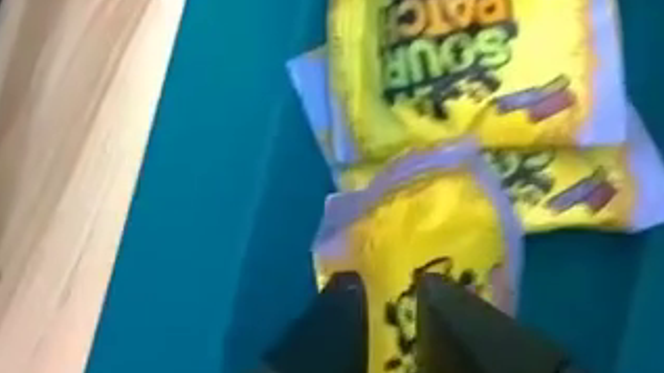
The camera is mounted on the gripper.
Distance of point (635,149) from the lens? Depth: 16.5 centimeters.
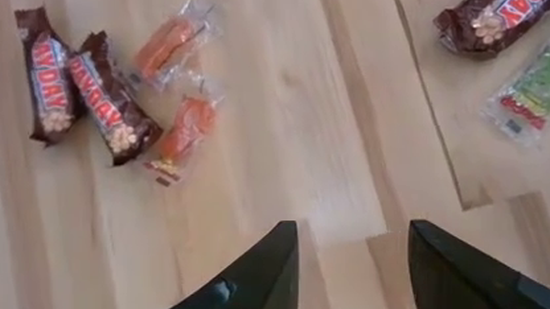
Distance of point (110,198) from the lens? Depth: 29.6 centimeters.
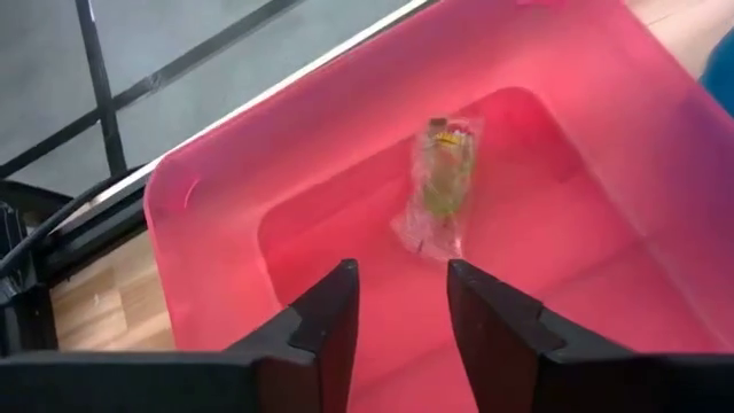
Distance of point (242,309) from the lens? Depth: 18.0 centimeters.
